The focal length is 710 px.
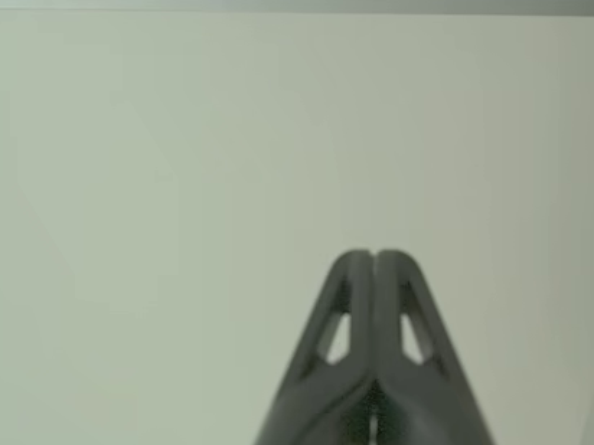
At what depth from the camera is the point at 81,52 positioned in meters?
0.726

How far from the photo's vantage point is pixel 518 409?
939 millimetres

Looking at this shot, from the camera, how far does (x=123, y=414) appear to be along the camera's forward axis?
1.039 m

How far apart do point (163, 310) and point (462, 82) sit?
0.467m

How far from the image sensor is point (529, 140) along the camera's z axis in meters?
0.699

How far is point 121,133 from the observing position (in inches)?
30.41

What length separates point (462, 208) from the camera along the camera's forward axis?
758 mm

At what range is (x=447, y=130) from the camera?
0.710 metres

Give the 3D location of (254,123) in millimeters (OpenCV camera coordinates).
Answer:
(-42, -103, 741)

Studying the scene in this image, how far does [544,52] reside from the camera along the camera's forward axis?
64.6 centimetres

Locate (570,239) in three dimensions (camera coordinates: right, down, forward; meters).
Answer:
(0.304, 0.018, 0.760)

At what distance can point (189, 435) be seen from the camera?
1.051 m

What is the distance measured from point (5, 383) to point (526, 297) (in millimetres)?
716

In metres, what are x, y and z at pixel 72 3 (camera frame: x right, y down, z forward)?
(-0.208, -0.206, 0.697)
